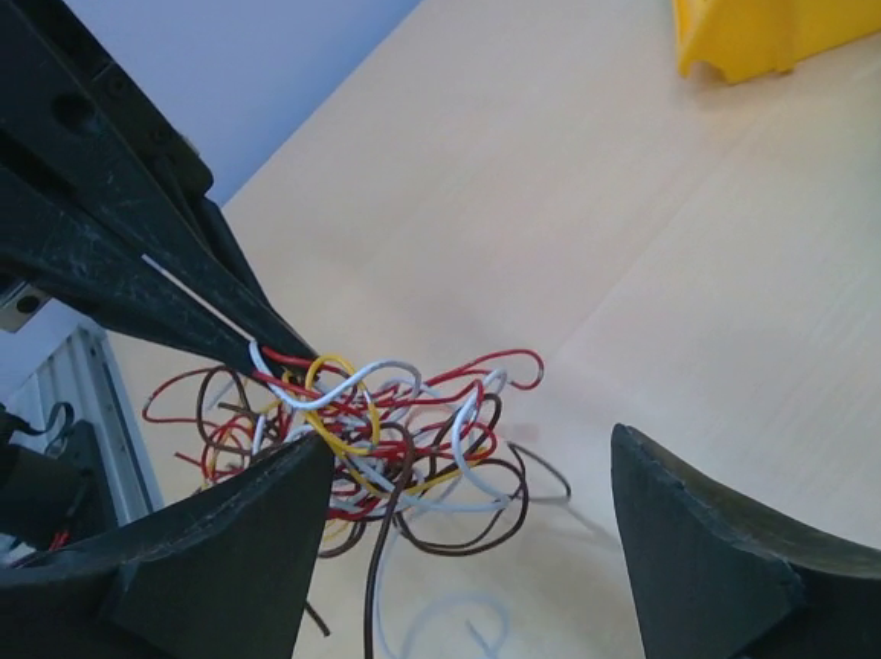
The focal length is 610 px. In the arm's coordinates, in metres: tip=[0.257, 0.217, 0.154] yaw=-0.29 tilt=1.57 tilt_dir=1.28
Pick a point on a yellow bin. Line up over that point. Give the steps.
Yellow bin: pixel (744, 34)
Where the gripper would land: (635, 602)
Gap right in the picture ≈ 0.127 m
Gap up in the picture ≈ 0.274 m
Picture right, in the arm's axes = (cos(yaw), sin(yaw)) = (cos(-0.29), sin(-0.29)) = (0.958, -0.286)
Picture up, in the arm's axes = (-sin(yaw), cos(yaw)) = (0.286, 0.958)
Move = gap right × picture right + gap up × picture up = 0.127 × (0.958, -0.286) + 0.274 × (0.286, 0.958) = (0.200, 0.226) m
New position = tip + move = (0.257, 0.217) + (0.200, 0.226) = (0.457, 0.443) m
Length of the move = √(0.200² + 0.226²) = 0.302 m
Already lined up (within 0.02 m)? 0.302 ≥ 0.02, so no
